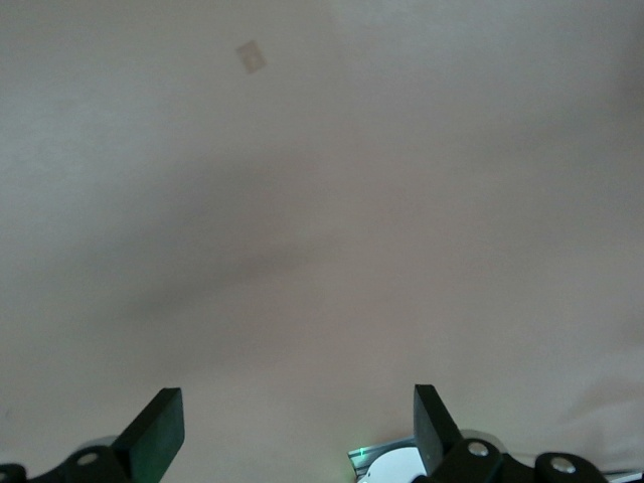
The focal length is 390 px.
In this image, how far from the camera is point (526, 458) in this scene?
706 mm

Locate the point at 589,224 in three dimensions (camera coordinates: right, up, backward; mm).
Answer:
(357, 28, -523)

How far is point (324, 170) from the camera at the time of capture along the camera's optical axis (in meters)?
0.485

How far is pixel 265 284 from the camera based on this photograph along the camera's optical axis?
0.548 metres

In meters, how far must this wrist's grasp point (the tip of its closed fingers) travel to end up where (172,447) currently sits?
0.052

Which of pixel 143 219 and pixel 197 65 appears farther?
pixel 143 219

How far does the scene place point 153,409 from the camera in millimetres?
132

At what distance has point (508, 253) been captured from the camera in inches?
21.19

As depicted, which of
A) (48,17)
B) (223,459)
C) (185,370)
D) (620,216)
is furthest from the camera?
(223,459)

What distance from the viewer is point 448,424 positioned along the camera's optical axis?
117 millimetres

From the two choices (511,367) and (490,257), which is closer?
(490,257)

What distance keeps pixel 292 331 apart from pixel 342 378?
0.120 m

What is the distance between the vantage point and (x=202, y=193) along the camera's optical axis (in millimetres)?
494

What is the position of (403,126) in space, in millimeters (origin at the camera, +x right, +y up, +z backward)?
(93, 143, -467)

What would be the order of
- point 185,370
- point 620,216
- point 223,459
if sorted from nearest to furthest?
point 620,216 → point 185,370 → point 223,459

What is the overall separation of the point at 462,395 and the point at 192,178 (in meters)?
0.537

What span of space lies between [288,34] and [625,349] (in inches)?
26.58

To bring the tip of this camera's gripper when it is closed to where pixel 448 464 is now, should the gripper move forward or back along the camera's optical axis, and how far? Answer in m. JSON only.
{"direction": "back", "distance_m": 0.066}

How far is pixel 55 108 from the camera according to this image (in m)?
0.450

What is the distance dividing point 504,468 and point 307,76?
0.430m

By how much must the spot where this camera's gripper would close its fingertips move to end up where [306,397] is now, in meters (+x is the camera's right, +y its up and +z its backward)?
(-0.020, -0.186, -0.471)

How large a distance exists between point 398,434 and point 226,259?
42.9cm

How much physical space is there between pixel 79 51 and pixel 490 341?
0.661 meters

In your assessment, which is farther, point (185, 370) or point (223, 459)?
point (223, 459)

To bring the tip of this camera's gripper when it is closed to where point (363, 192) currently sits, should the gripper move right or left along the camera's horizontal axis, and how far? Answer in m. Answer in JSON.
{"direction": "right", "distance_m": 0.059}

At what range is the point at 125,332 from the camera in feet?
1.890

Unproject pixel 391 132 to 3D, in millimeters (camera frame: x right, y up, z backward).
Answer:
(80, 137, -469)
